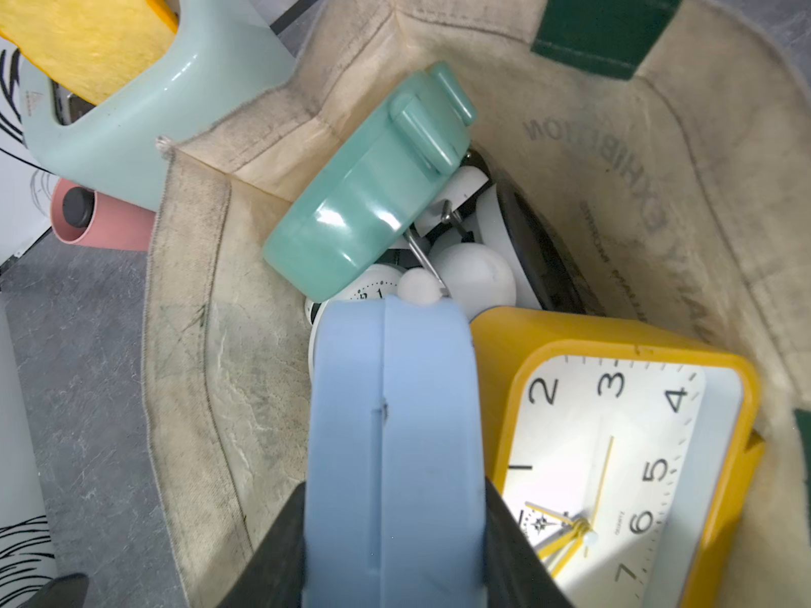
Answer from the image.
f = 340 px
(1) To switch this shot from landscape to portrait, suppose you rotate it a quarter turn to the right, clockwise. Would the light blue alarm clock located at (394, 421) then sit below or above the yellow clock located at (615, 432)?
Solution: above
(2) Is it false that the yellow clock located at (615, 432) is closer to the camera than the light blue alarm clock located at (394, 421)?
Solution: yes
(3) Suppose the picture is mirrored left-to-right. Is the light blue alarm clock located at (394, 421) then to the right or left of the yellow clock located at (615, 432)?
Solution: right
